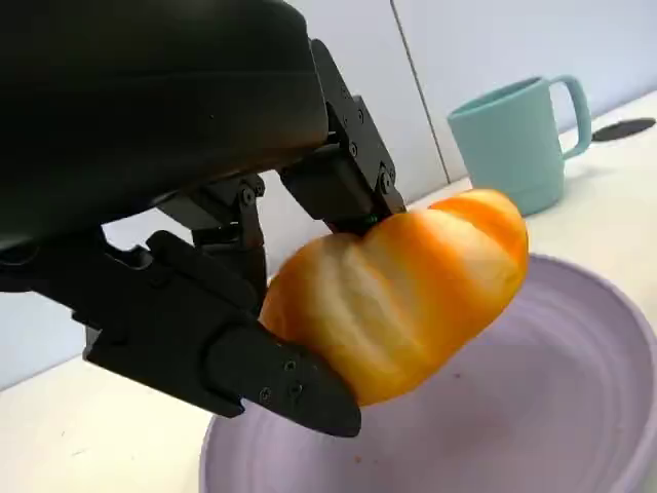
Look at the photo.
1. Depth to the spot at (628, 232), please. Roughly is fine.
27 cm.
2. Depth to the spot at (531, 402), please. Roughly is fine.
17 cm.
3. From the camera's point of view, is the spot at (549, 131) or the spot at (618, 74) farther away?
The spot at (618, 74).
